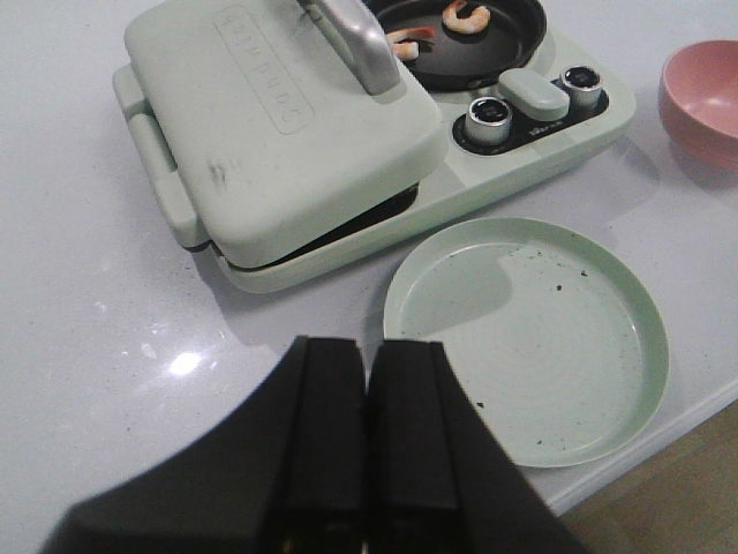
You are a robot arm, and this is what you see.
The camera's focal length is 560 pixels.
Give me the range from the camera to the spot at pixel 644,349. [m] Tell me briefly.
The estimated depth of the spot at pixel 644,349 from the camera is 0.378 meters.
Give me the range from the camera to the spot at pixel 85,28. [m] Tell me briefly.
The estimated depth of the spot at pixel 85,28 from the camera is 0.627 meters.
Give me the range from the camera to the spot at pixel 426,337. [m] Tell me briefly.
The estimated depth of the spot at pixel 426,337 from the camera is 0.389 meters.
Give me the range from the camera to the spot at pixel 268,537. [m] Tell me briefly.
The estimated depth of the spot at pixel 268,537 from the camera is 0.065 meters.
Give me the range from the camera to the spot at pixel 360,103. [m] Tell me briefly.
The estimated depth of the spot at pixel 360,103 from the camera is 0.359 meters.
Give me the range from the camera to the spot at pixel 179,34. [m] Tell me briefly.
The estimated depth of the spot at pixel 179,34 from the camera is 0.427 meters.
